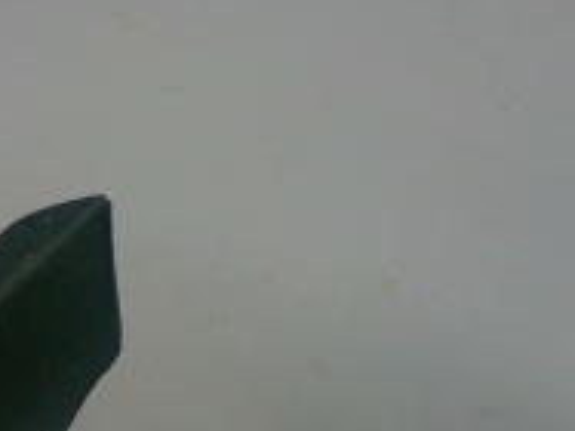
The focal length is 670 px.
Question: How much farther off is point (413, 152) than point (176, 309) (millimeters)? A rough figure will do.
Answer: 42 mm.

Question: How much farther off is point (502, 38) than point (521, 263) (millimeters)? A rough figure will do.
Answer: 87 mm.

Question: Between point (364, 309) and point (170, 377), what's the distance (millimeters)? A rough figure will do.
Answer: 73 mm.

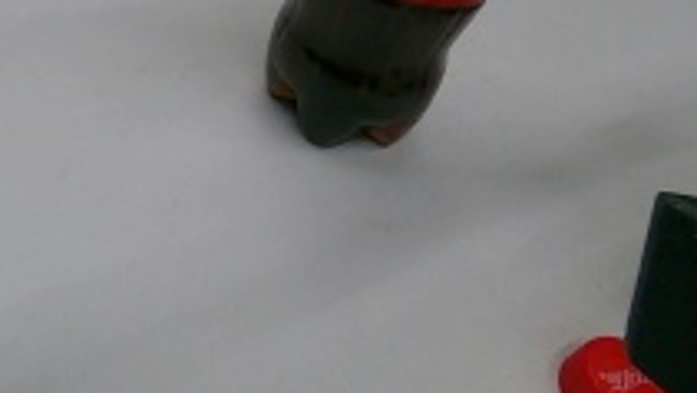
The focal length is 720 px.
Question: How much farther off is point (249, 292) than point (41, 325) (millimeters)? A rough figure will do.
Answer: 30 mm.

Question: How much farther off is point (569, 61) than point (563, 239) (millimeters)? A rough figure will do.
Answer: 87 mm.

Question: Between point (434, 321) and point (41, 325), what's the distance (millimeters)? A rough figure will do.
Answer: 117 mm.

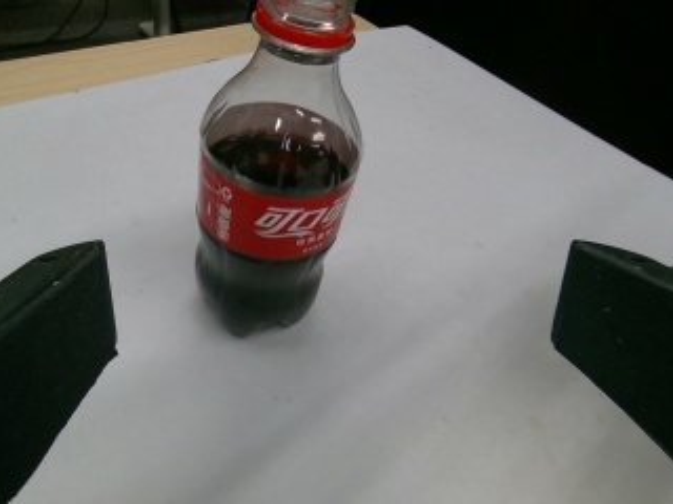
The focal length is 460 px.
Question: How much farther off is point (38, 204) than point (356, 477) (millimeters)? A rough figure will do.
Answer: 54 mm.

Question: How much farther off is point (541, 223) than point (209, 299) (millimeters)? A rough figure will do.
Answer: 134 mm.

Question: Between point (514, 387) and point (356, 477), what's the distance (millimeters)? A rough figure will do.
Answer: 101 mm.

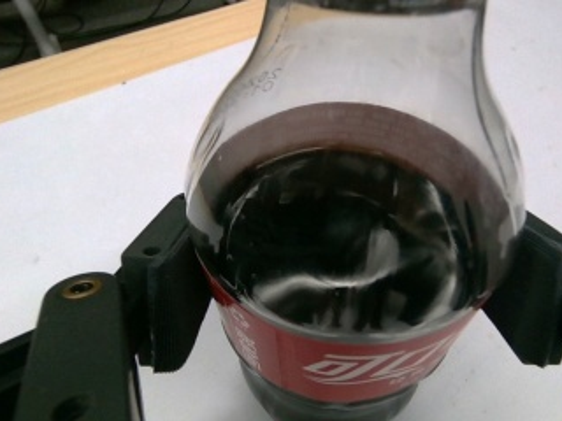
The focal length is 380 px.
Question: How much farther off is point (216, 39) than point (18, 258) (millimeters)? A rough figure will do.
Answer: 135 mm.

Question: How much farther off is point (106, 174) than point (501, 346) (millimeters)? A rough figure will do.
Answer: 64 mm.

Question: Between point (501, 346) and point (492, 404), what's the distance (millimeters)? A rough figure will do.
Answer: 24 mm.

